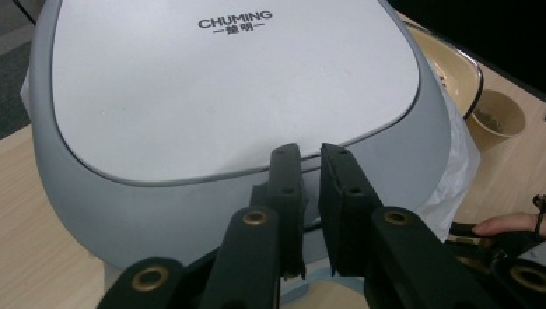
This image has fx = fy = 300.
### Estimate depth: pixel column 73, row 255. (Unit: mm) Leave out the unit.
335

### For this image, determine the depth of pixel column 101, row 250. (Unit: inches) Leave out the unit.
4.2

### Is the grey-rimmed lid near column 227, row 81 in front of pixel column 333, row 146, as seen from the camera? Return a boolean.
false

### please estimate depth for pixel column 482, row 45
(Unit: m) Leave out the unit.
0.700

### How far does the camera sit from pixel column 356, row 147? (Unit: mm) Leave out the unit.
125

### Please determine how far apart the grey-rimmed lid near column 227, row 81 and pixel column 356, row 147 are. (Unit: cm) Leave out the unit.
5.9

